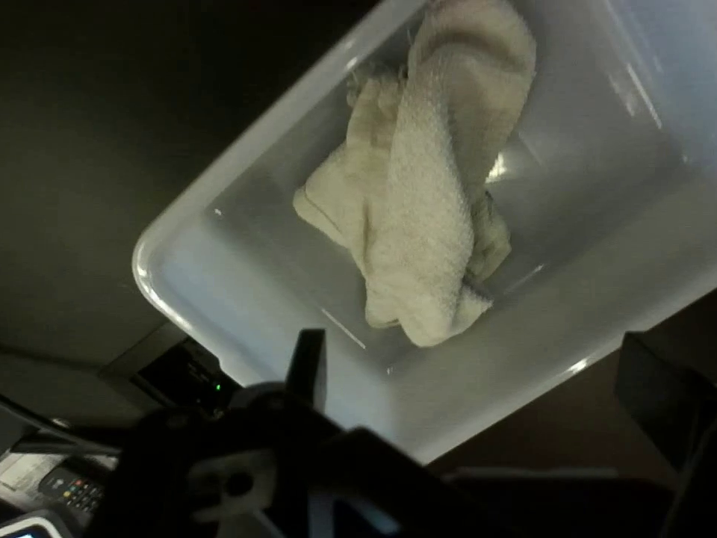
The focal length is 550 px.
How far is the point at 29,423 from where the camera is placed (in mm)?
524

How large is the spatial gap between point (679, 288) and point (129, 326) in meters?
0.464

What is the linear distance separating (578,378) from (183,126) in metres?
0.430

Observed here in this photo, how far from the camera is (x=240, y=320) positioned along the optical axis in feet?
1.374

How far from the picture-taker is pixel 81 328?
489mm

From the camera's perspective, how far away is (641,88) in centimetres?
40.3

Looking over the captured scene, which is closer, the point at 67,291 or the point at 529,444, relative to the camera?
the point at 67,291

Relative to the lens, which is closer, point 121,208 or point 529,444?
point 121,208

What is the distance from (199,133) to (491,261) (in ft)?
0.855

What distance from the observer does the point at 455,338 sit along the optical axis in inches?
20.18

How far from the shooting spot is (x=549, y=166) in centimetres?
43.4

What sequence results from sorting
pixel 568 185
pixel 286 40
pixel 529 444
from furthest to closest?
pixel 529 444
pixel 568 185
pixel 286 40

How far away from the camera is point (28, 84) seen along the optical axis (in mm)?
383

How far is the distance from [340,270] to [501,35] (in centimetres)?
22.0

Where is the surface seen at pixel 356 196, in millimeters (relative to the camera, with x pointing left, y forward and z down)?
(1, 427, -57)

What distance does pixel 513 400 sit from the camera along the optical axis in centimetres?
48.1

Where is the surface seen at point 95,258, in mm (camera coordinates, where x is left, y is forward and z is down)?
(215, 455, -8)

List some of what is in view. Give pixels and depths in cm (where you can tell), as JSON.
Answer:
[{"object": "white bowl", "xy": [637, 261], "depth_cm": 45.6}, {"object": "whitish cloth", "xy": [425, 193]}, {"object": "remote", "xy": [71, 485], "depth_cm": 57.8}]
